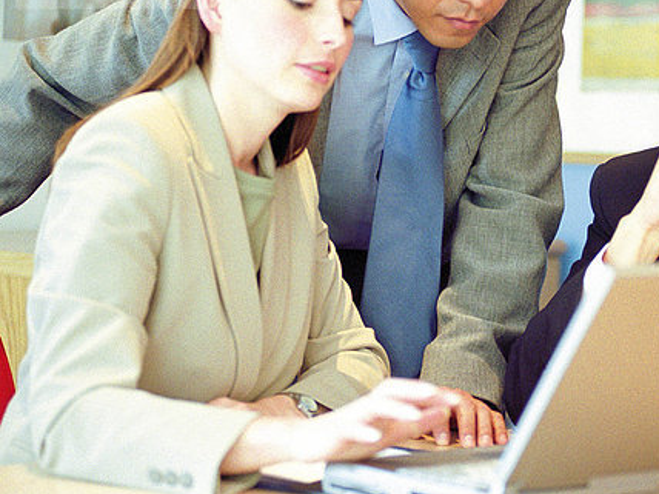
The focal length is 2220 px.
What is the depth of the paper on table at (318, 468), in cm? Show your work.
Edge pixels: (260, 476), (407, 453)
Physical span ~ 13.1 cm
Span in pixels = sqrt((407 - 260)**2 + (476 - 453)**2) = 149 px
Depth = focal length * physical span / span in pixels = 2220 * 13.1 / 149 = 195.2 cm
